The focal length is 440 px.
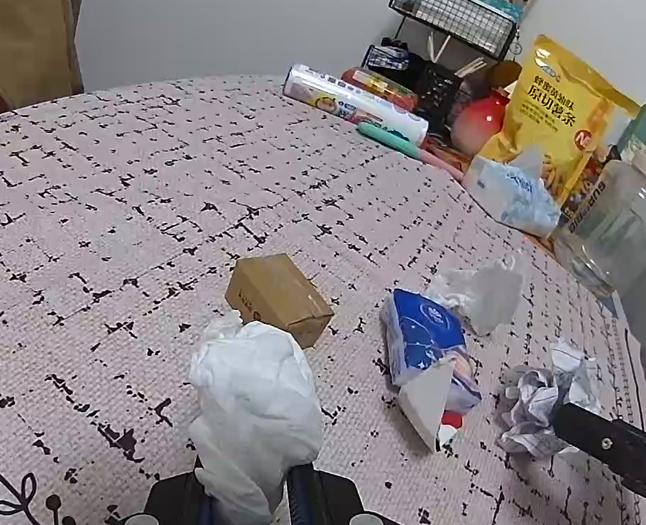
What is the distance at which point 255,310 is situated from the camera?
0.680 feet

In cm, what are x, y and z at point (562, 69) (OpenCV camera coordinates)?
(41.7, -34.0, 61.4)

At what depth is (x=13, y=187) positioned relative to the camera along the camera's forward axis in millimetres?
227

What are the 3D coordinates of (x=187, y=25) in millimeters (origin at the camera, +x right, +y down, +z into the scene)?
(-391, -775, 1206)

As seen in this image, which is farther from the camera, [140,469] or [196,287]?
[196,287]

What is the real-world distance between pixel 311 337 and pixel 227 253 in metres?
0.079

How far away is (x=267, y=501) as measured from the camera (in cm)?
9.1

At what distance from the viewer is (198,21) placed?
46.63 inches

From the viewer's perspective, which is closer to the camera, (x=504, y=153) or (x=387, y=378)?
(x=387, y=378)

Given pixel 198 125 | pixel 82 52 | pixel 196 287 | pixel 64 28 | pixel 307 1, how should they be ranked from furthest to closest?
pixel 82 52, pixel 307 1, pixel 64 28, pixel 198 125, pixel 196 287

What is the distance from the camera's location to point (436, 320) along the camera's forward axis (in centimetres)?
25.8

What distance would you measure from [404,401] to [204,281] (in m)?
0.122

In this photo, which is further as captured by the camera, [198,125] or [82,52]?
[82,52]

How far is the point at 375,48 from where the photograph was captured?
0.878 meters

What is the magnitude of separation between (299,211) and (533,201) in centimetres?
37.3

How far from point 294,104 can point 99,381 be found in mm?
485

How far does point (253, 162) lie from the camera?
0.371m

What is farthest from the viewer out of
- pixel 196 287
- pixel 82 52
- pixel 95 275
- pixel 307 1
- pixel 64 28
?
pixel 82 52

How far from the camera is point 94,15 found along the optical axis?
1.333m

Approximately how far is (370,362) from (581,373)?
130mm

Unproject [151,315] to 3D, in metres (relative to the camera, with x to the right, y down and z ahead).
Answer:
(-0.082, 0.024, 0.198)

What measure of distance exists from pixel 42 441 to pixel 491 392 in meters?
0.258

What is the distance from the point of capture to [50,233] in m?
0.210
